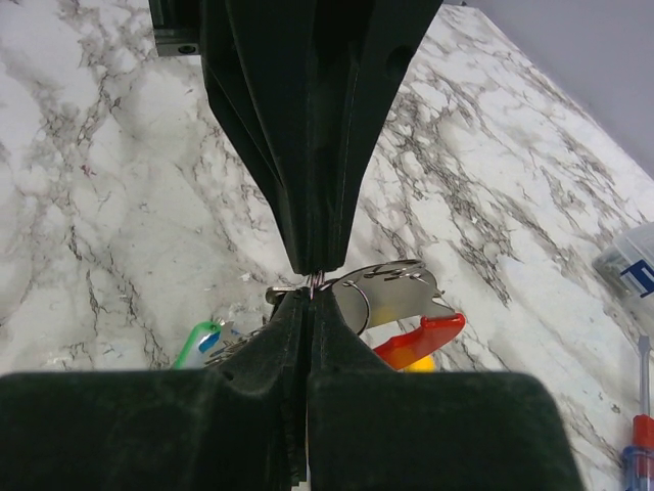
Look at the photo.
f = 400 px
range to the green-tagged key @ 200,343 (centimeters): 25.0
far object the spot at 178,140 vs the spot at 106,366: spot at 178,140
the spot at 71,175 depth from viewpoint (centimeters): 30.3
